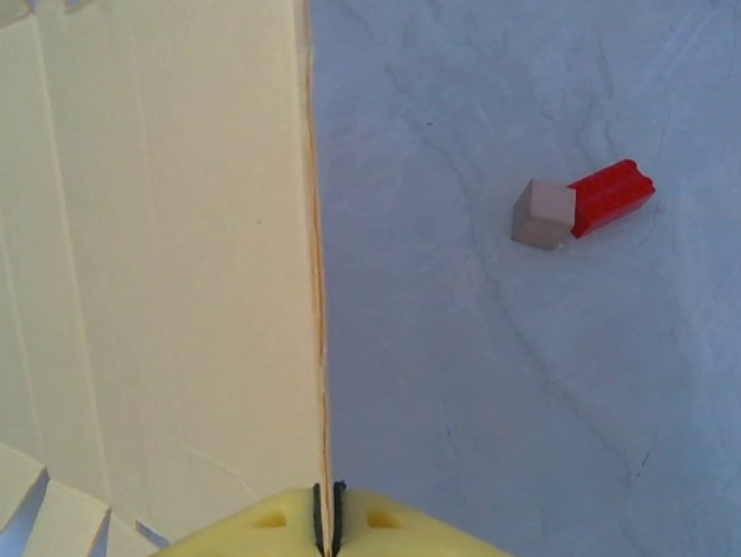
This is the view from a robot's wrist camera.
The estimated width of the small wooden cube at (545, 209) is 4.0 centimetres.
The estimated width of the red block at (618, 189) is 3.4 centimetres.
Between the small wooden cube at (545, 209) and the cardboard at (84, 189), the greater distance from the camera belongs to the small wooden cube.
